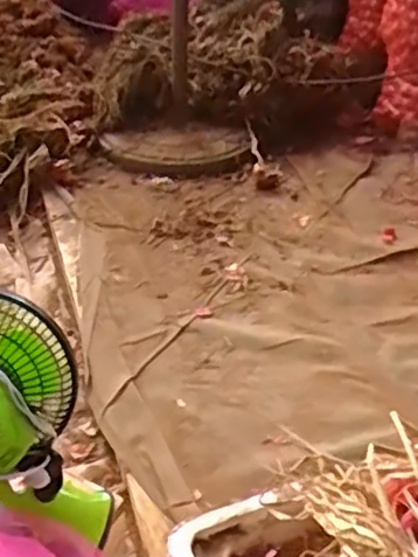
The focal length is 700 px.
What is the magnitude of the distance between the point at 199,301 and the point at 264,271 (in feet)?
0.516

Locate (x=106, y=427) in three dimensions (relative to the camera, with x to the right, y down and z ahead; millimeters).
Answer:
(-157, 230, 1058)

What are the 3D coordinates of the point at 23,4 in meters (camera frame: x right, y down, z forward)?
(-0.544, -0.801, 2.058)

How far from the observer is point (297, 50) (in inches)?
70.07

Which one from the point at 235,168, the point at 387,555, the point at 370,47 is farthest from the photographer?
the point at 370,47

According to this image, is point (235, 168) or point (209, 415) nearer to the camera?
point (209, 415)

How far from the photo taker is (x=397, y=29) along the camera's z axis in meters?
1.721

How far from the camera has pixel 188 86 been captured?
5.754 feet

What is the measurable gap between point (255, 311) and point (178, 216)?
321mm

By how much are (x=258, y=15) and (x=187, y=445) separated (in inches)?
46.58

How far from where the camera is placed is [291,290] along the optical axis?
1.340m

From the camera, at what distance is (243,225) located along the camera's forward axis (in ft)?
4.863

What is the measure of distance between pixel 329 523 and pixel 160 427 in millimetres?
609

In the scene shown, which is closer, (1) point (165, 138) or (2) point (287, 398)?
(2) point (287, 398)

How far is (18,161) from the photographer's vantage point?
154.9 cm

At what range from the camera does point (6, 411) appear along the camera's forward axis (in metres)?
0.696

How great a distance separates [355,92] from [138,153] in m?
0.605

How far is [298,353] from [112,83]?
35.92 inches

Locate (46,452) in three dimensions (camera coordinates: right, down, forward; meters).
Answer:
(-0.173, 0.185, 0.726)

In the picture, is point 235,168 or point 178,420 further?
point 235,168

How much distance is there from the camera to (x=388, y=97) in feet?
5.910

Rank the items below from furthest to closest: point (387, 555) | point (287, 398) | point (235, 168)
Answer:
point (235, 168)
point (287, 398)
point (387, 555)

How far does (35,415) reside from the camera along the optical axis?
29.77 inches
